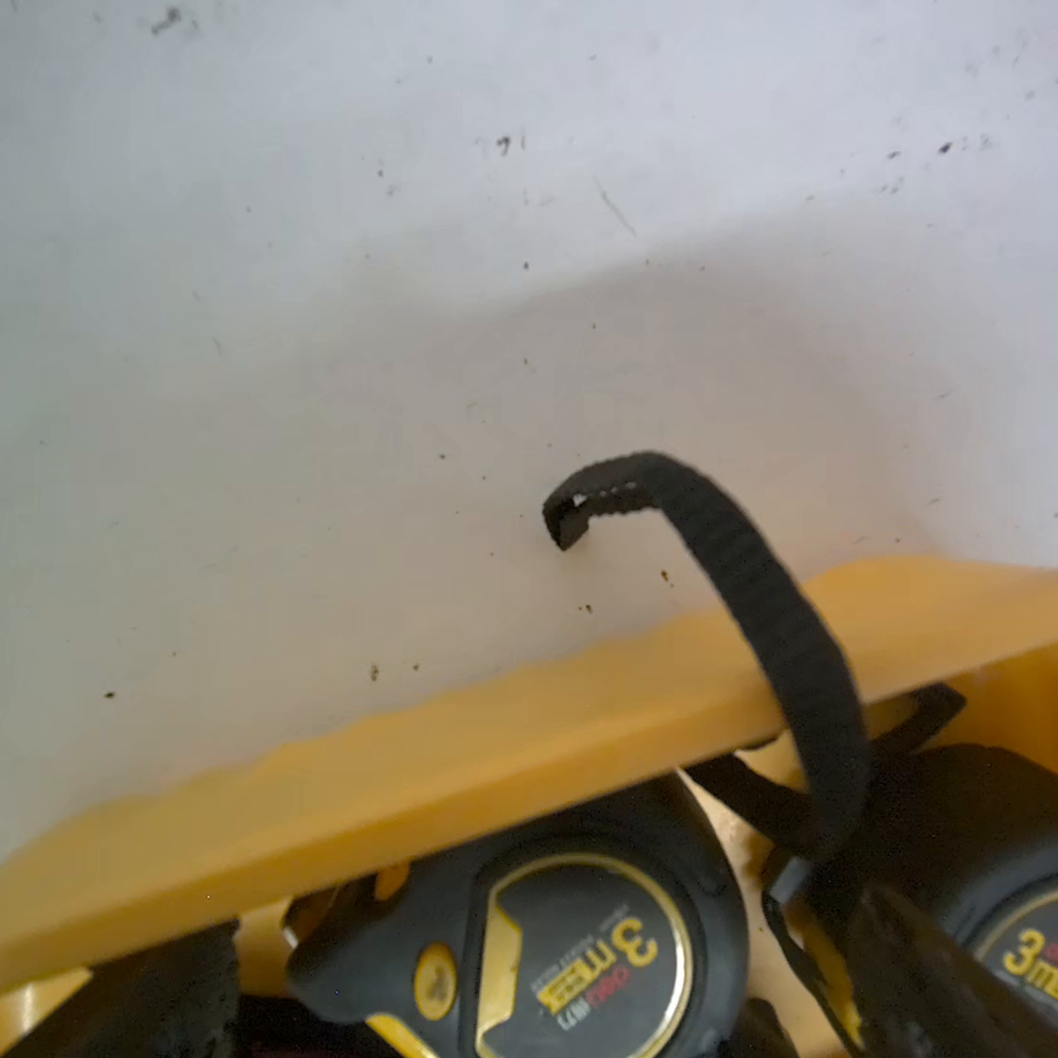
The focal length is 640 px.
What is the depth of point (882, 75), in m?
0.119
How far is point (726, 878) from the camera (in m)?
0.104
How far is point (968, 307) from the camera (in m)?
0.127
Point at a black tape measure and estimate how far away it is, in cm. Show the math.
Position in the image: (544, 965)
Opposite edges: (387, 1040), (745, 920)
Size in pixels = √((745 - 387)² + (1040 - 920)²) = 378 px
Physical size ≈ 6.0 cm
Distance from the camera = focal length · physical size / size in pixels = 640 · 6.0 / 378 = 10.2 cm
